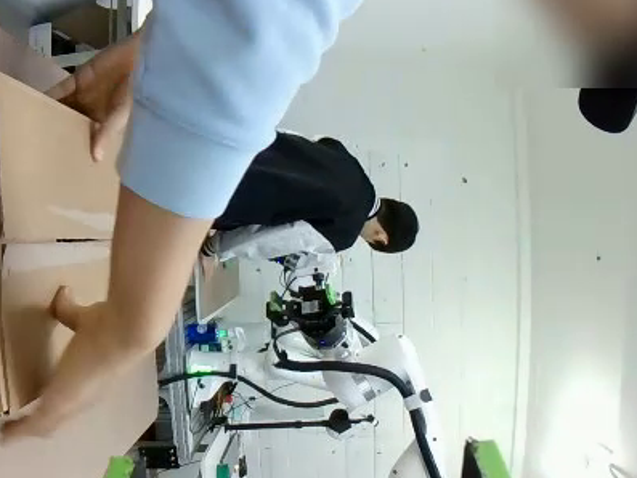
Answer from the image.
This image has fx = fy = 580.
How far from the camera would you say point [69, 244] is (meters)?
0.490 meters.

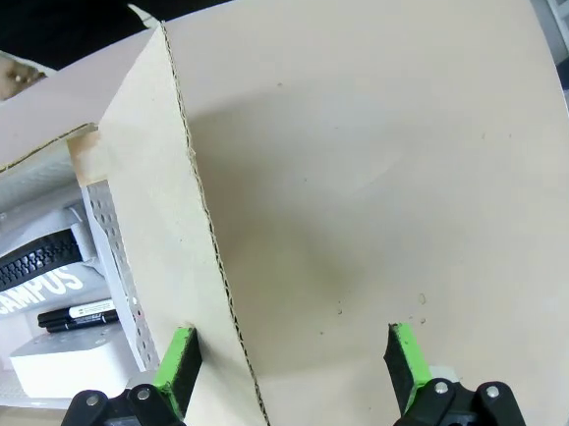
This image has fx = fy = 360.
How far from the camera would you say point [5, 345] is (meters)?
0.317 meters.

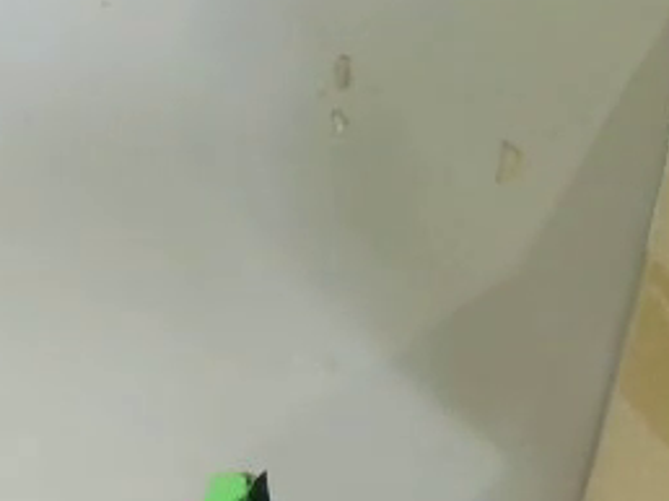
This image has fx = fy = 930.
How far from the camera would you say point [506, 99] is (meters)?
0.281 meters.

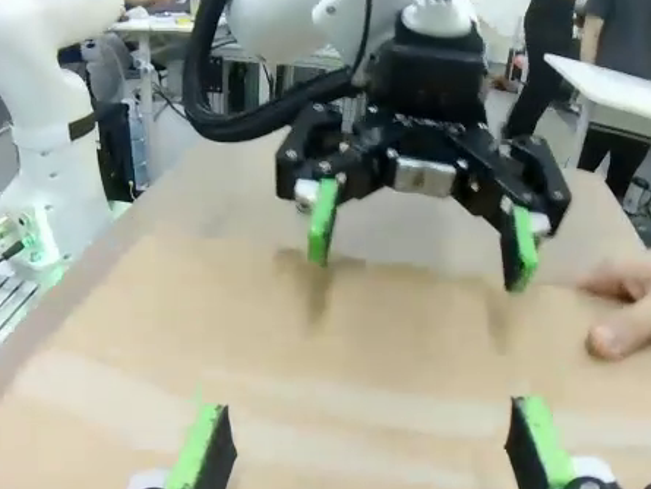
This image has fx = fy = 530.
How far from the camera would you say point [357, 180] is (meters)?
0.242 meters.

